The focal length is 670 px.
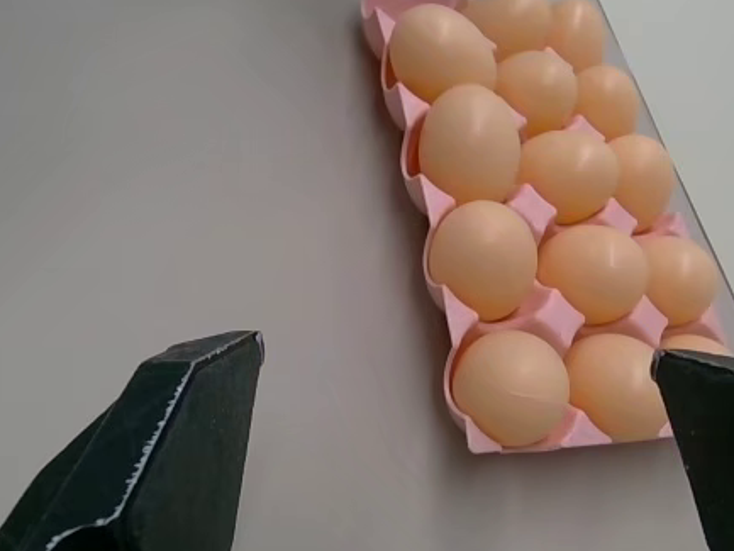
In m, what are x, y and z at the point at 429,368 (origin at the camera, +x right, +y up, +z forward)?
(0.023, -0.034, 0.244)

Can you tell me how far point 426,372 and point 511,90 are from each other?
0.127m

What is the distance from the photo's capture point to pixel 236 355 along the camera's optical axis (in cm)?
9.1

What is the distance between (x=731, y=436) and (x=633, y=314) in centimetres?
18.4

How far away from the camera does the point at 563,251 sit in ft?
0.818

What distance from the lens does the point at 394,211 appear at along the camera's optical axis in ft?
0.915

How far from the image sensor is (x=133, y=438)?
0.065 metres

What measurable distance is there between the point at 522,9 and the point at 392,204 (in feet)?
0.377

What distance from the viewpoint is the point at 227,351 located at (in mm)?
88

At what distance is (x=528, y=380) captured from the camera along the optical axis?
206 millimetres

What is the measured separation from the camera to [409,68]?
267mm

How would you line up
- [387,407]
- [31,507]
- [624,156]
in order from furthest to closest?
[624,156] > [387,407] > [31,507]

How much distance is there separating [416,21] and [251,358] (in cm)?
20.9

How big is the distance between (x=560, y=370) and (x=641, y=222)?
0.353 feet

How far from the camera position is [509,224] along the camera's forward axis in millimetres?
230

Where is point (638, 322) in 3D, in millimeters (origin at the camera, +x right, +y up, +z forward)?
(105, -18, 251)

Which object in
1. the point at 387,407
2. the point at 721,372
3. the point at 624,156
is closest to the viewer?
the point at 721,372

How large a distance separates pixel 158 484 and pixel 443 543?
0.164 meters

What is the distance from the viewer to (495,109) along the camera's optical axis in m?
0.255

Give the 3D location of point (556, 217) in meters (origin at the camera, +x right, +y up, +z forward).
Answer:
(0.077, 0.023, 0.268)

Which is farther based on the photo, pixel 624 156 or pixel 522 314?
pixel 624 156

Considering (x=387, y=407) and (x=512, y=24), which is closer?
(x=387, y=407)

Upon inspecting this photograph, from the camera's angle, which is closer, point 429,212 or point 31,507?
point 31,507
